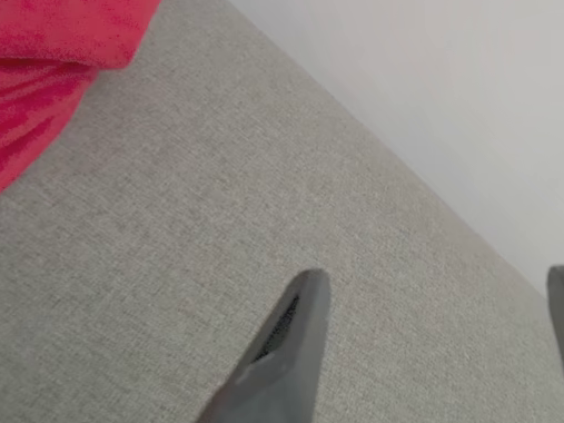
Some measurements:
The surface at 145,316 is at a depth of 8.9 in.
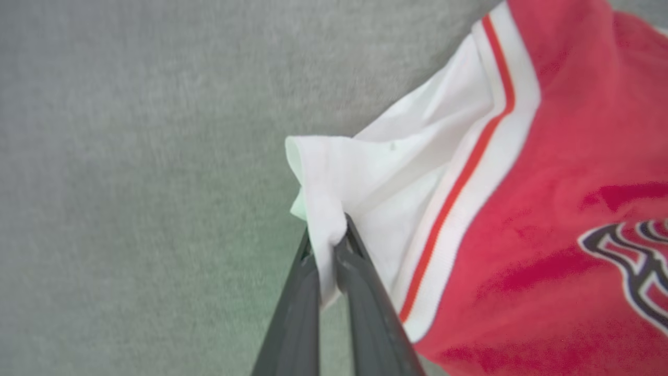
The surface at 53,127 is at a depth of 4.6 in.
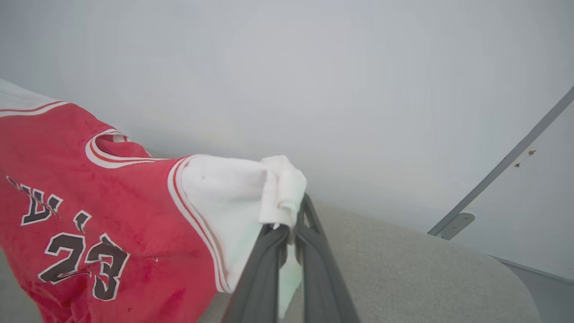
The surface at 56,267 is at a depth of 8.2 in.
